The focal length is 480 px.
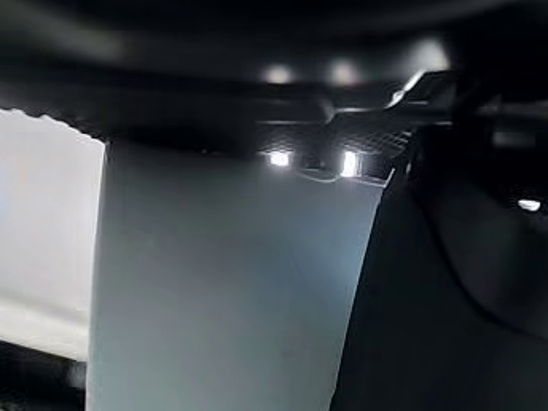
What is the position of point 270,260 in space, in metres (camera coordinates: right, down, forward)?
(-0.001, 0.010, 0.090)

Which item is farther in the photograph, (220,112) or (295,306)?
(295,306)

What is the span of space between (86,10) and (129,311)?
5.1 centimetres

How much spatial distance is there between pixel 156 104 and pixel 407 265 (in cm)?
4.0

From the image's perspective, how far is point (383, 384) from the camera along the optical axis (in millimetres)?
69

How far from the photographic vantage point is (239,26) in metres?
0.05

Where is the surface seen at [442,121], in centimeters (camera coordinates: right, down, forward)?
(2.3, -1.1, 6.5)

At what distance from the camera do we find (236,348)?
0.09m

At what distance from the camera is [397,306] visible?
0.07 metres

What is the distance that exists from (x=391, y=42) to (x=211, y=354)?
0.06 meters

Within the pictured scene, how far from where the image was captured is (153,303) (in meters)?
0.09

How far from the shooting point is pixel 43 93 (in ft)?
0.21

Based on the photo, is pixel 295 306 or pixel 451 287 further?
pixel 295 306

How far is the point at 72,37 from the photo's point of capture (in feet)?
0.18

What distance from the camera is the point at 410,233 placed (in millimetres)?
65

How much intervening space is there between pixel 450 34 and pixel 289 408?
0.228ft

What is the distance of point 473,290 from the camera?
5.7cm

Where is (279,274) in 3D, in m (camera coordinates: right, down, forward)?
(0.001, 0.013, 0.090)

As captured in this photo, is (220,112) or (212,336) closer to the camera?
(220,112)

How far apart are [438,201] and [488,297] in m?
0.01

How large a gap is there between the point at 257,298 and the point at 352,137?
0.03m
